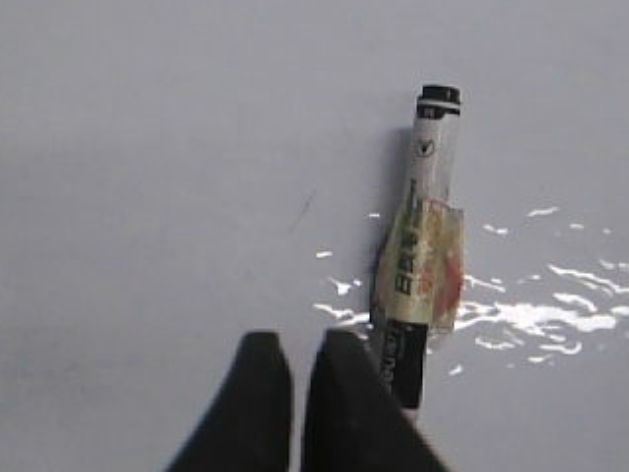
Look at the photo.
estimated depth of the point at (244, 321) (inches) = 13.5
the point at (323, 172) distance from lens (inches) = 13.6
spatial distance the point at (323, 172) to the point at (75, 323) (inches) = 4.0
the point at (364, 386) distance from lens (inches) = 4.0
